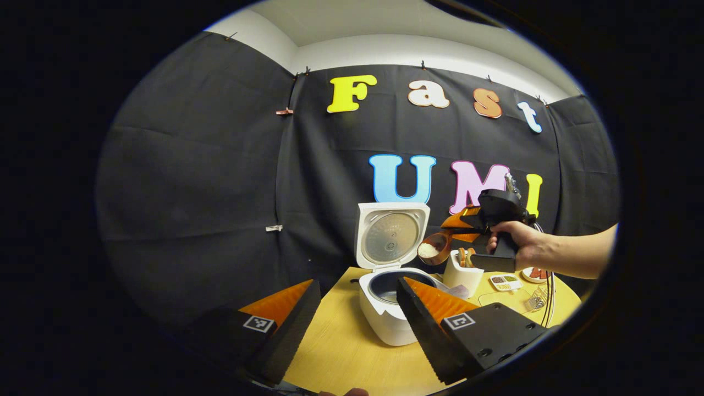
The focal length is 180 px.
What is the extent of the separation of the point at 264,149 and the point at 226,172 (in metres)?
0.272

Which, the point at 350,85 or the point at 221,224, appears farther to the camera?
the point at 350,85

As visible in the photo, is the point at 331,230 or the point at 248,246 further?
the point at 331,230

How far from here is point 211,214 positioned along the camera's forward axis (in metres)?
0.534

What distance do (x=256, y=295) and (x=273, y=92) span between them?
1.288 m

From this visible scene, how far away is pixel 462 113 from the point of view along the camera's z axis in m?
0.716

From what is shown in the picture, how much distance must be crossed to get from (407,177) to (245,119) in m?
0.867

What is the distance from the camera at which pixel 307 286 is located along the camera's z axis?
0.424 ft

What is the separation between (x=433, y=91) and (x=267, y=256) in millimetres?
1412

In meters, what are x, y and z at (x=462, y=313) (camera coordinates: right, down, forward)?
(0.063, 0.073, 0.065)

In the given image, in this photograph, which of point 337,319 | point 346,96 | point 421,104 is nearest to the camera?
point 337,319

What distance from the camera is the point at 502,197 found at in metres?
0.246

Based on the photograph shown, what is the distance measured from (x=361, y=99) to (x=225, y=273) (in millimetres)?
1221

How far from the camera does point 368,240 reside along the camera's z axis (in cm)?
52.1

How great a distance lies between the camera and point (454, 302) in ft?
0.274

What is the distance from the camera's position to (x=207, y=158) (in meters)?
0.497

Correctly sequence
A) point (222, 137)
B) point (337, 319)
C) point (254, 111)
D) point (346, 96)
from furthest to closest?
point (346, 96)
point (254, 111)
point (222, 137)
point (337, 319)

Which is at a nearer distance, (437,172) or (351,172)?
(437,172)

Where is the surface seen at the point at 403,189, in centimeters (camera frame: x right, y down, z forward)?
(25.9, -6.6, 84.2)

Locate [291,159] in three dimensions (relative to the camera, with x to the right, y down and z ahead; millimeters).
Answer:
(-340, -267, 934)

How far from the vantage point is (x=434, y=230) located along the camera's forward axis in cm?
80.6

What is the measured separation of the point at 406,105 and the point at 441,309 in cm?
101.5

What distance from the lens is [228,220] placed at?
2.020 feet
